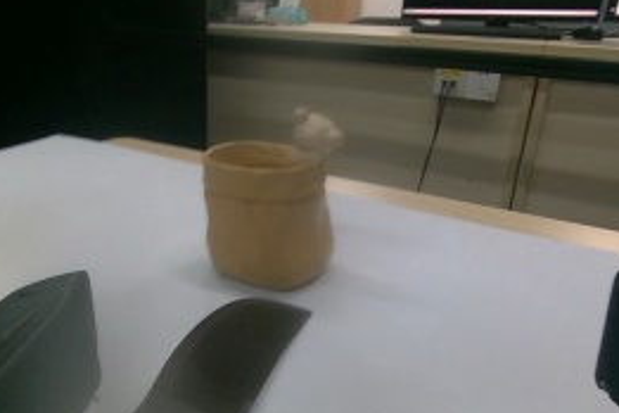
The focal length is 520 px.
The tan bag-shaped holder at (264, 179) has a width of 7.4 centimeters.
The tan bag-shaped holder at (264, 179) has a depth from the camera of 29.6 centimeters.
